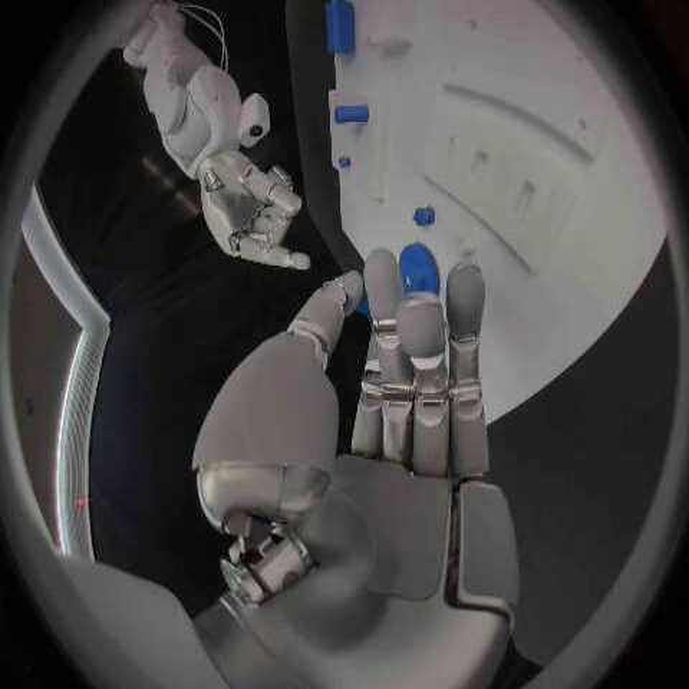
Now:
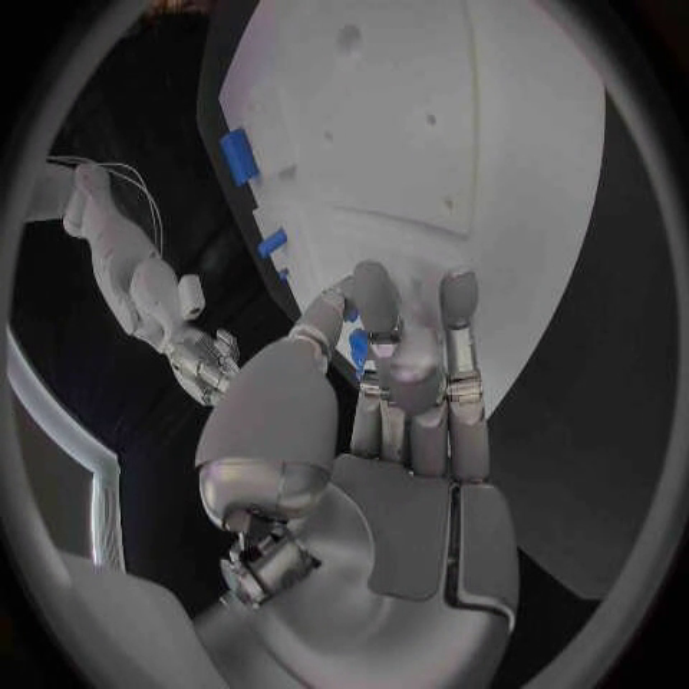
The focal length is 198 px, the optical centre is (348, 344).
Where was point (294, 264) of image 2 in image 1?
[362, 155]
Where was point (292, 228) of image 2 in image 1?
[377, 109]
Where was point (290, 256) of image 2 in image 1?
[362, 142]
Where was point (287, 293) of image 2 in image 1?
[332, 202]
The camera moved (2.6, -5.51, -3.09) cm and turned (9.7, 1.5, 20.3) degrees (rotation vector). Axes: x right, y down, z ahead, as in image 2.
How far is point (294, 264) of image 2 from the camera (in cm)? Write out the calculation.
Match in image 1: (362, 155)
Lens distortion: too large to triangulate
Depth by eye: about 25.4 cm
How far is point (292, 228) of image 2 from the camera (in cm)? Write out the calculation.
Match in image 1: (377, 109)
Lens distortion: too large to triangulate
Depth by eye: about 20.2 cm
